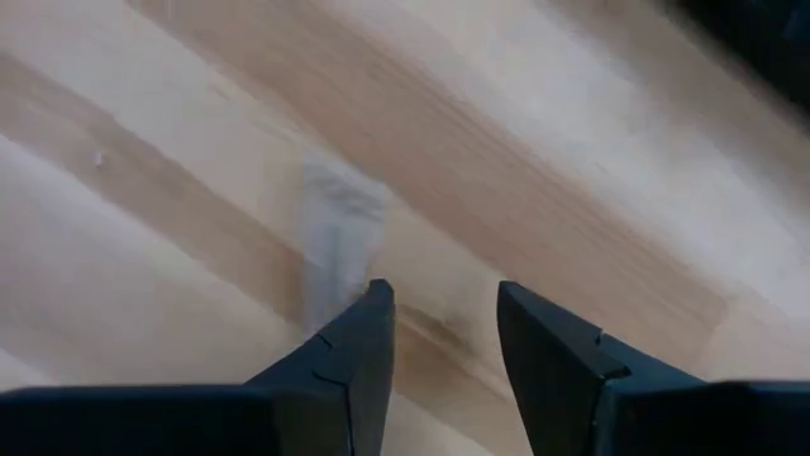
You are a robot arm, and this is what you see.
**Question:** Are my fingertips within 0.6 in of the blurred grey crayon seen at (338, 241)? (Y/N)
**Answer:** N

